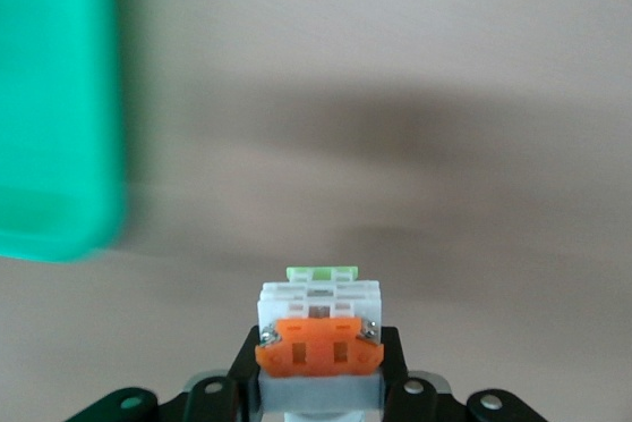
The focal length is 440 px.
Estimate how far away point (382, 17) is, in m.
0.19
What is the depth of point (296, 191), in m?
0.22
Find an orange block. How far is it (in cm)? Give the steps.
Position in the image: (318, 345)
Edge pixels: (256, 348), (380, 345)
Size in the image = √((380 - 256)² + (348 - 345)²) = 124 px
True size ≈ 3.6 cm
Depth = focal length × true size / size in the image = 440 × 3.6 / 124 = 12.8 cm
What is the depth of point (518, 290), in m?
0.23
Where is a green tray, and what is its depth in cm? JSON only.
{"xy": [54, 112], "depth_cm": 21.2}
